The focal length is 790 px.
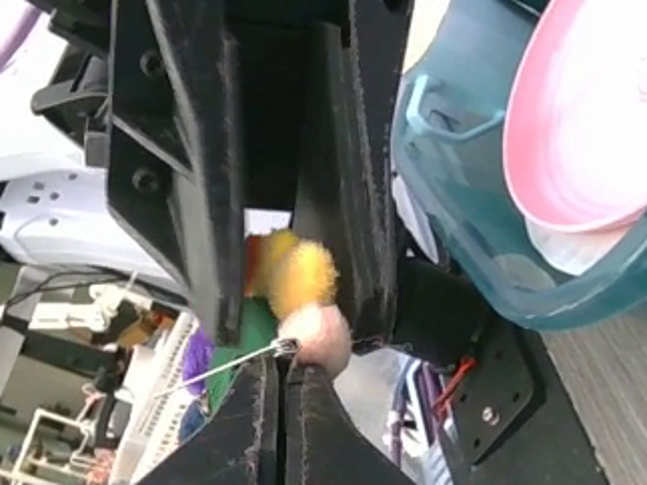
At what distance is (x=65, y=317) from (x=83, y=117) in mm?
1091

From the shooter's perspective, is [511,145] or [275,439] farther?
[511,145]

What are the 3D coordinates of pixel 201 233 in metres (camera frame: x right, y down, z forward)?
(-0.025, -0.002, 0.160)

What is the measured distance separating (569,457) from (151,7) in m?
0.331

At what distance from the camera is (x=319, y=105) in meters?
0.191

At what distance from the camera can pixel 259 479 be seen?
8.6 cm

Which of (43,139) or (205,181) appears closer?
(205,181)

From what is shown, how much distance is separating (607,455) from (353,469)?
1.089ft

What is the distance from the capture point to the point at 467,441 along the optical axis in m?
0.489

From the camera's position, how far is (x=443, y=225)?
46.4 centimetres

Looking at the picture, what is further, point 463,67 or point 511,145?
point 463,67

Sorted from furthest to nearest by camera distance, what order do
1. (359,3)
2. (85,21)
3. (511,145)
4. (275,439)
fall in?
(511,145) > (85,21) > (359,3) > (275,439)

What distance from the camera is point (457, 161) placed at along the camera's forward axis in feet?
1.790

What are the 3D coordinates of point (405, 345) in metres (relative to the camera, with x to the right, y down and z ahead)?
(0.053, 0.068, 0.513)

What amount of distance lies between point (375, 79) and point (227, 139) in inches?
1.56

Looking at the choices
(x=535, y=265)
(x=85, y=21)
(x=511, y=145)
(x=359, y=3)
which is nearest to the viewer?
(x=359, y=3)

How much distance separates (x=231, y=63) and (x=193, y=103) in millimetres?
13

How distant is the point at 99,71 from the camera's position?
13.48 inches

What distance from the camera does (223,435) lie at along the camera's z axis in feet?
0.328

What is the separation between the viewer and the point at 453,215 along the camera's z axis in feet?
1.519

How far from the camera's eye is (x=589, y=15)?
0.460m

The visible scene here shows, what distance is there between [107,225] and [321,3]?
1.091 ft

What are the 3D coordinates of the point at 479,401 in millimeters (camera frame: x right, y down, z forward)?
(98, 101, 493)
